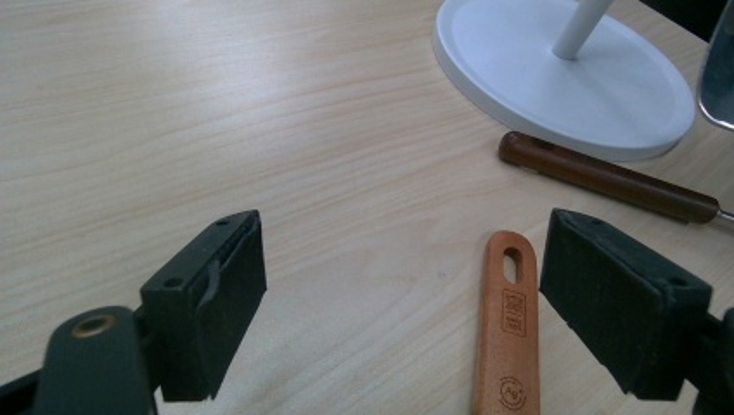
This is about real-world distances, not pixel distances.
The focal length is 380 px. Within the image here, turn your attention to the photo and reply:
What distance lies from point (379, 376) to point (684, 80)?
0.344 meters

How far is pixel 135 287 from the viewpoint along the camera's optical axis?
0.153m

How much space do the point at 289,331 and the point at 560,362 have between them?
0.118 meters

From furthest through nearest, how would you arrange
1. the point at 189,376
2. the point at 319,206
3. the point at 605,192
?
1. the point at 605,192
2. the point at 319,206
3. the point at 189,376

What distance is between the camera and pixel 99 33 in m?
0.236

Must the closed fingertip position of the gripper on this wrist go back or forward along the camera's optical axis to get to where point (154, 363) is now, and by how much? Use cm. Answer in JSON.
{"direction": "back", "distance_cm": 4.8}

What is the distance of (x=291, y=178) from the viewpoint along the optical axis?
0.646 ft

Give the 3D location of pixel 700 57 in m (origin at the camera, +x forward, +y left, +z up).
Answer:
(0.361, -0.322, 0.145)

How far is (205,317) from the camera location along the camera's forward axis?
0.221 feet

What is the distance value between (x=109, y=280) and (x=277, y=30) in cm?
20.1

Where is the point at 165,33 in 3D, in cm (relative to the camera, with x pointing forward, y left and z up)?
(24.7, 13.4, 11.6)

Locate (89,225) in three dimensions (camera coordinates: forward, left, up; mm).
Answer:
(165, 123, -8)

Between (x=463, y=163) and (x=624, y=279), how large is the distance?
0.533 feet

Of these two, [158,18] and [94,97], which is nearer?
[94,97]

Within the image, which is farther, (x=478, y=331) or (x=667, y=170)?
(x=667, y=170)

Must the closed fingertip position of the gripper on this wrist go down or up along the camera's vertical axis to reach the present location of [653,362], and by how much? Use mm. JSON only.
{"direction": "down", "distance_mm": 19}

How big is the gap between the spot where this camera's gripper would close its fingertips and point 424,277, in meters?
0.071

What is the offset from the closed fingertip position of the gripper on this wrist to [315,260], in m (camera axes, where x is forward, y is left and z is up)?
(0.060, 0.033, -0.017)

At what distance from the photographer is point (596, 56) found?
306 mm

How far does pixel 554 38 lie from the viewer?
1.016 feet

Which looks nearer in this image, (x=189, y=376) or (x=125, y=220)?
(x=189, y=376)

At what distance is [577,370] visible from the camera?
163 millimetres

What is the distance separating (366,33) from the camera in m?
0.286

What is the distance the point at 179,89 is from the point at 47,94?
0.215 feet

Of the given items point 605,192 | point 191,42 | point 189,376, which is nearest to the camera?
point 189,376

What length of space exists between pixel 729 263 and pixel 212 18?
0.363m

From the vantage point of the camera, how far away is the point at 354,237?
18.4 centimetres
